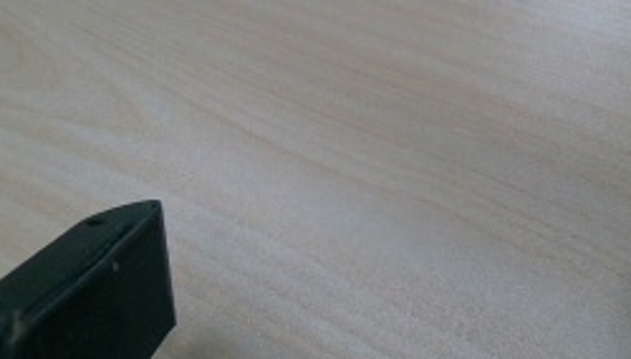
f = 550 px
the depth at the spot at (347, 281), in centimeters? about 10.6 centimetres
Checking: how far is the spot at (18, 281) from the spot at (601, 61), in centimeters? about 12.6 centimetres
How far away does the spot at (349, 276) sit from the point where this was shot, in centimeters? about 10.7 centimetres
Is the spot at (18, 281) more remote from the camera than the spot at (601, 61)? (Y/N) N
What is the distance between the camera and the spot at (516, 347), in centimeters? about 9.4 centimetres
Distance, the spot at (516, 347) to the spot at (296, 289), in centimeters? about 4.2 centimetres
